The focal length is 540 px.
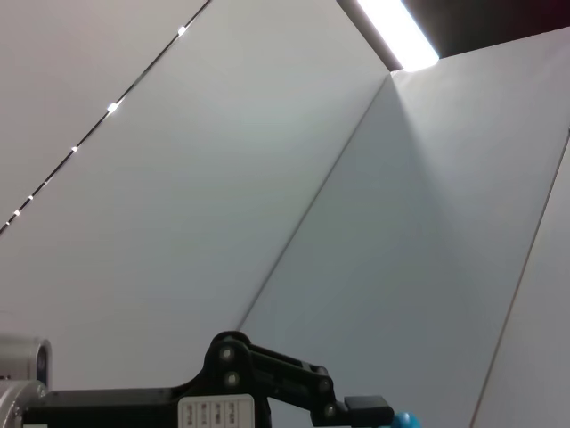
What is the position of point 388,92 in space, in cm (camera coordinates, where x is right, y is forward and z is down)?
(18.5, 102.9, -23.4)

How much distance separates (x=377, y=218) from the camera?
0.809m

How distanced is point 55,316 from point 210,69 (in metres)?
0.425

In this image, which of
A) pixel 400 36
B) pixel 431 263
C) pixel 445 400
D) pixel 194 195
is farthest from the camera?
pixel 400 36

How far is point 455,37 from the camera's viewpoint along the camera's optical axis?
257.3 cm

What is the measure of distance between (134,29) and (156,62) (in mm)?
52

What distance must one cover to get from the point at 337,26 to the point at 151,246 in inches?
21.58

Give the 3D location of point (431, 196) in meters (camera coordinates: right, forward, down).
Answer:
(0.198, 0.764, -0.027)

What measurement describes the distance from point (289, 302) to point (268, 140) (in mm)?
275

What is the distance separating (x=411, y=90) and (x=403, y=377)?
564 millimetres

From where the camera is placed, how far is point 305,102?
954 millimetres

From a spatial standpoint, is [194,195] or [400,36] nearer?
[194,195]

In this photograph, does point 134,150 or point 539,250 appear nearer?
point 539,250

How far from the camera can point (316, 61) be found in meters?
0.976

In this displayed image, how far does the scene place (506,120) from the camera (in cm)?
76.8

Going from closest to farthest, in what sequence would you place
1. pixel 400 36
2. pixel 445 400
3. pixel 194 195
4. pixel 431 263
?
pixel 445 400 → pixel 431 263 → pixel 194 195 → pixel 400 36

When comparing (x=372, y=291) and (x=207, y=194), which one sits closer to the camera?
(x=372, y=291)

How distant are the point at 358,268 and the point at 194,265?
9.57 inches

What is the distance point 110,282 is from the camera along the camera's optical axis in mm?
730

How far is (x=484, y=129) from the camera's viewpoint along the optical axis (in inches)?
30.81

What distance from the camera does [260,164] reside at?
88.8cm

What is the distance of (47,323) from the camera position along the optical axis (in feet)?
2.230

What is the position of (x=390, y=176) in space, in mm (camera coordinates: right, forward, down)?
(158, 856, -62)
